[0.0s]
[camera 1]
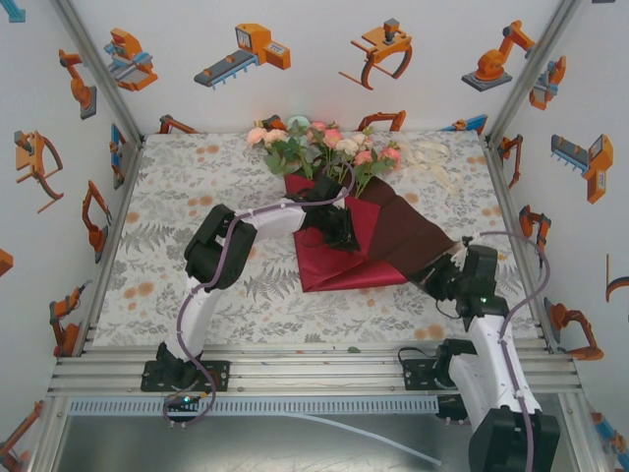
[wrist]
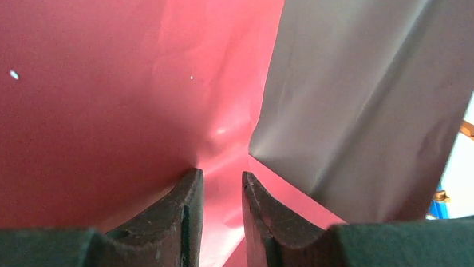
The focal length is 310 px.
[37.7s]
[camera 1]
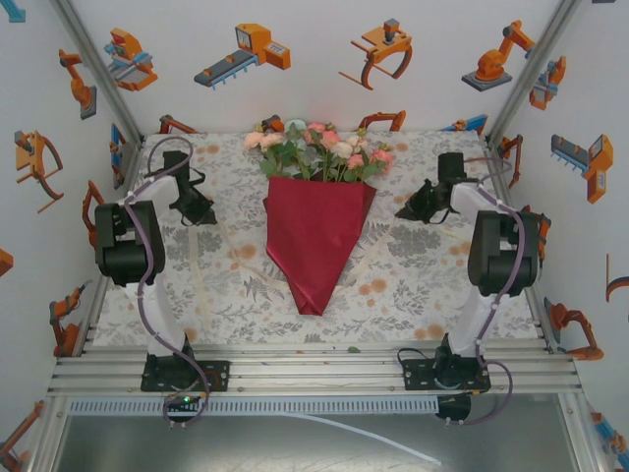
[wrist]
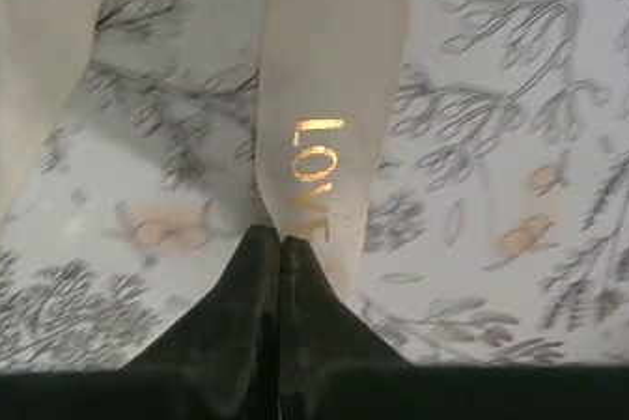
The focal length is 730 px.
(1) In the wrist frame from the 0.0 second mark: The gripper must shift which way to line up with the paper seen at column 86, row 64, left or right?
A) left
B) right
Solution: A)
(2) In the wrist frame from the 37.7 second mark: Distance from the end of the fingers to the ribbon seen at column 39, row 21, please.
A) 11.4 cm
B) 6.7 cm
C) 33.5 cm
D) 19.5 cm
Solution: B)
